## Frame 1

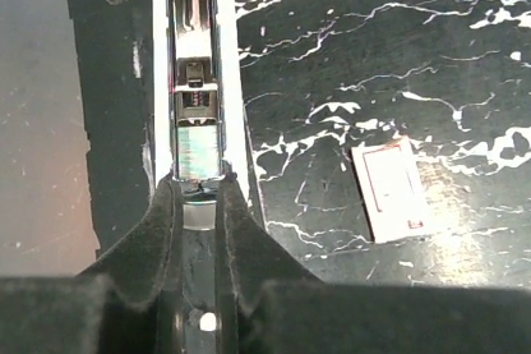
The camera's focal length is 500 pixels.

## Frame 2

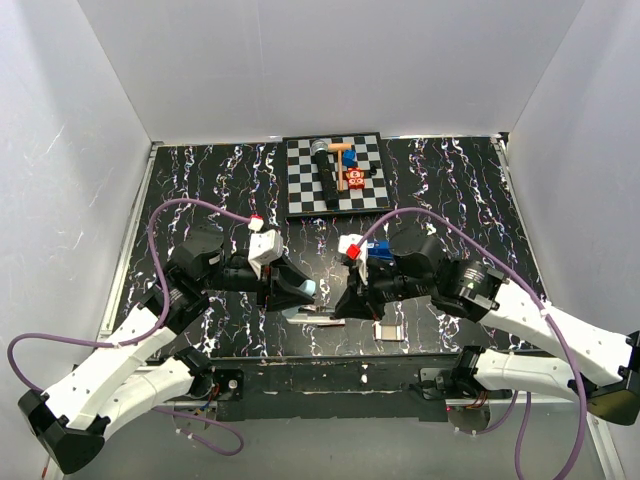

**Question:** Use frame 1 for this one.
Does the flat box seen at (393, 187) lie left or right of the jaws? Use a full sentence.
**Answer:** Aligning the TCP with the flat box seen at (393, 187) requires a shift to the right.

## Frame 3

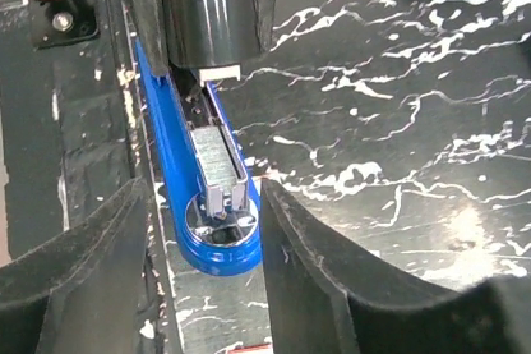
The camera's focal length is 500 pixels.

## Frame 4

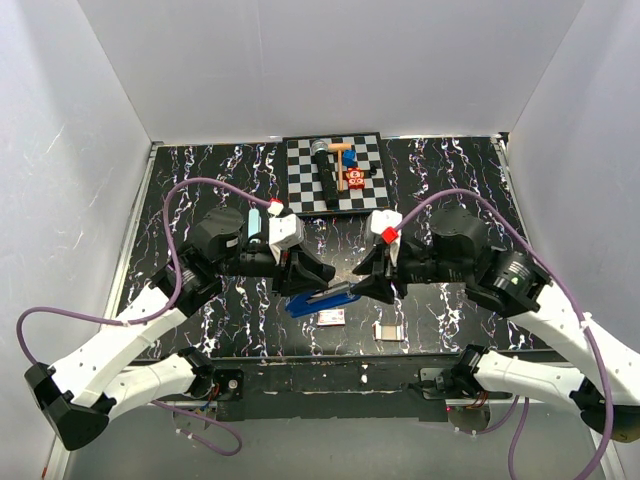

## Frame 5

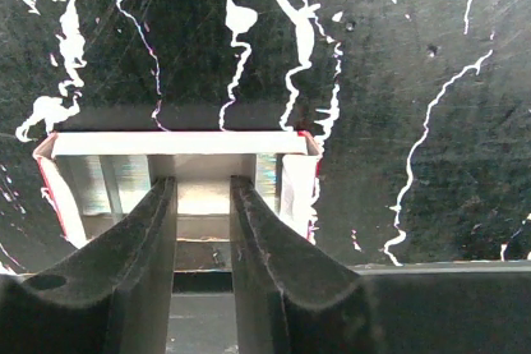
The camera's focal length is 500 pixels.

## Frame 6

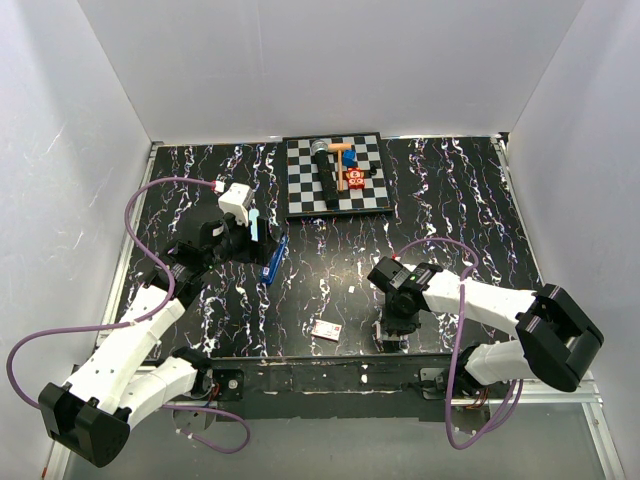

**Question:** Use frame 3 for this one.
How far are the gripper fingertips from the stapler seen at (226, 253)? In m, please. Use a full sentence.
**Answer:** The distance from the fingertips to the stapler seen at (226, 253) is 0.047 meters.

